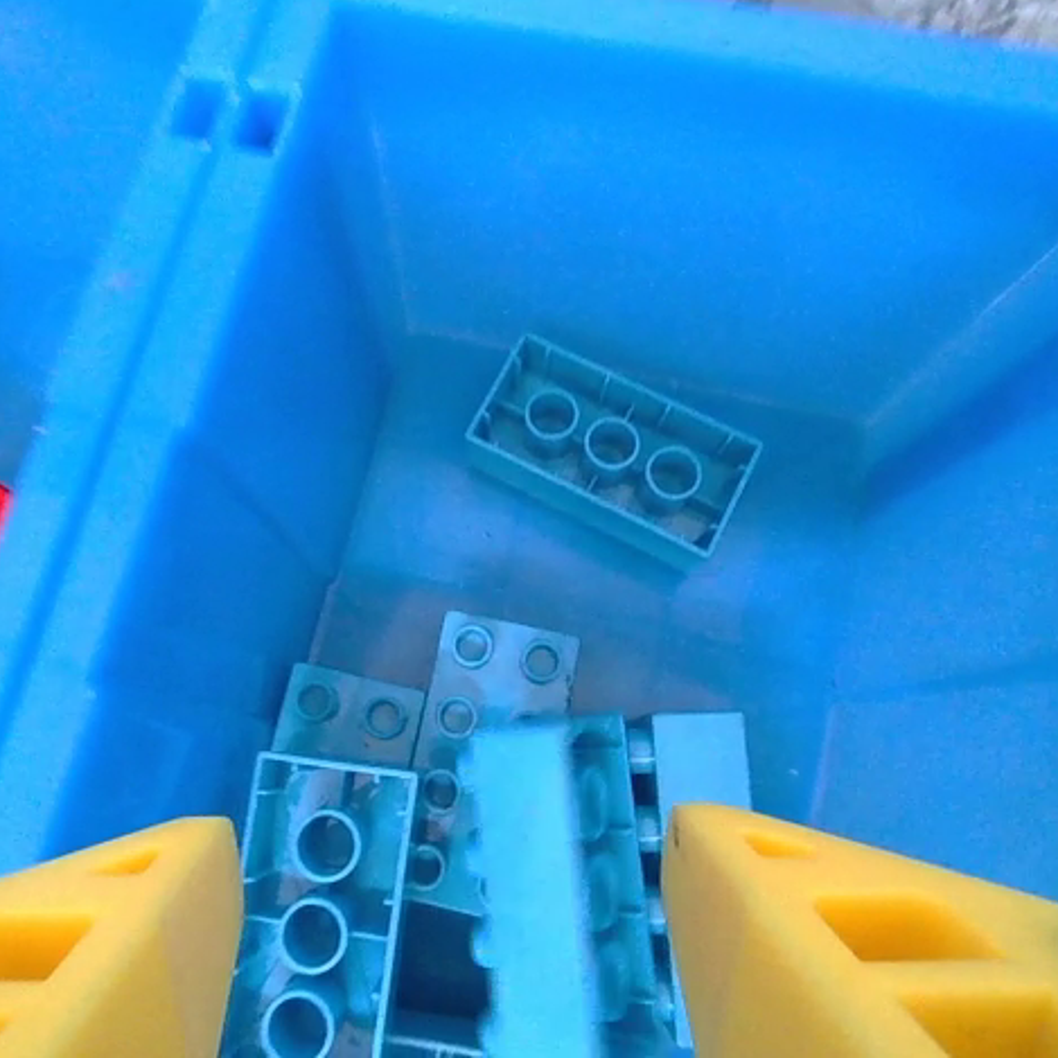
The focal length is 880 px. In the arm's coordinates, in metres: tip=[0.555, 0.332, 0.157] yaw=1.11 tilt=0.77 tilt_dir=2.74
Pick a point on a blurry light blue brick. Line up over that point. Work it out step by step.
Blurry light blue brick: pixel (529, 926)
Going straight down, the gripper lands at: (474, 836)
Error right in the picture ≈ 0.009 m
Error up in the picture ≈ -0.014 m
Picture right, in the arm's axes = (cos(yaw), sin(yaw)) = (cos(1.11), sin(1.11)) = (0.445, 0.896)
Picture up, in the arm's axes = (-sin(yaw), cos(yaw)) = (-0.896, 0.445)
Move = error right * picture right + error up * picture up = 0.009 * (0.445, 0.896) + (-0.014) * (-0.896, 0.445) = (0.017, 0.002) m
Target = tip + move = (0.555, 0.332) + (0.017, 0.002) = (0.572, 0.334) m
Length of the move = sqrt(0.017^2 + 0.002^2) = 0.017 m
Lined up before the move (within 0.02 m)? 0.017 < 0.02, so yes
